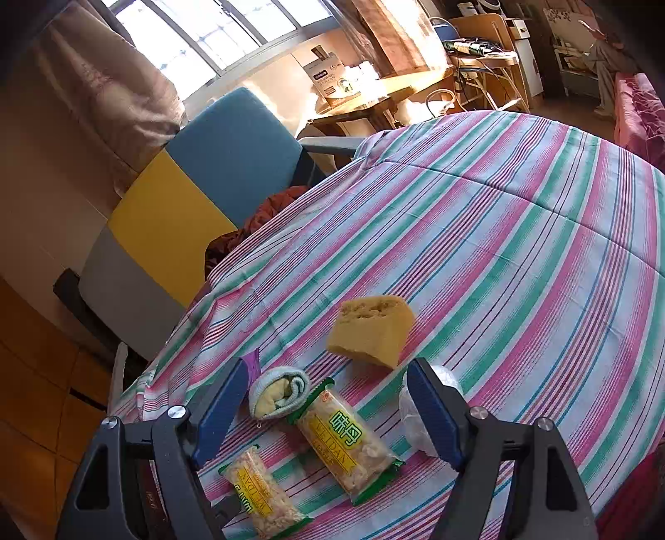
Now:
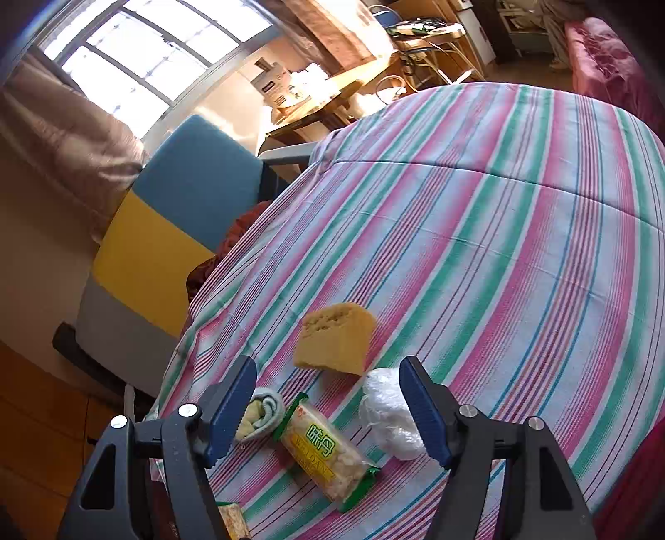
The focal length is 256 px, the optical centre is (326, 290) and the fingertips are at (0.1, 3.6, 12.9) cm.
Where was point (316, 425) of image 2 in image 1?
[342, 412]
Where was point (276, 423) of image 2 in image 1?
[298, 405]
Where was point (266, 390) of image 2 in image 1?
[295, 369]
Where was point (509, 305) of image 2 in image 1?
[541, 325]
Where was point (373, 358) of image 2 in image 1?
[408, 353]
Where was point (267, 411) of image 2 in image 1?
[294, 391]
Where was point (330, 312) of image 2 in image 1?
[373, 302]
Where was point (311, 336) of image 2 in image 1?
[349, 322]
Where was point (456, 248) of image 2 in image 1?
[498, 265]
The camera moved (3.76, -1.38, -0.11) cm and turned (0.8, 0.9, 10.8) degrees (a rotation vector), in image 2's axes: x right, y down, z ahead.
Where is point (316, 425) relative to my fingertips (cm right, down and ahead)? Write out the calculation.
Same point in image 1: (342, 412)
Lens distortion: too large to triangulate
Estimated depth ≈ 19.2 cm
Right of the camera ≈ -0.9 cm
Down from the camera ≈ 11.2 cm
Offset = (right, down, depth) - fingertips = (-0.9, 11.2, 19.2) - (0.1, 3.6, 12.9) = (-1.0, 7.6, 6.3) cm
Is that point where the fingertips would close? no
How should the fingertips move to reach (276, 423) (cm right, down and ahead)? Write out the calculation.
Same point in image 1: (298, 405)
Lens distortion: too large to triangulate
Estimated depth ≈ 20.1 cm
Right of the camera ≈ -4.5 cm
Down from the camera ≈ 11.8 cm
Offset = (right, down, depth) - fingertips = (-4.5, 11.8, 20.1) - (0.1, 3.6, 12.9) = (-4.6, 8.2, 7.2) cm
Is that point where the fingertips would close? no
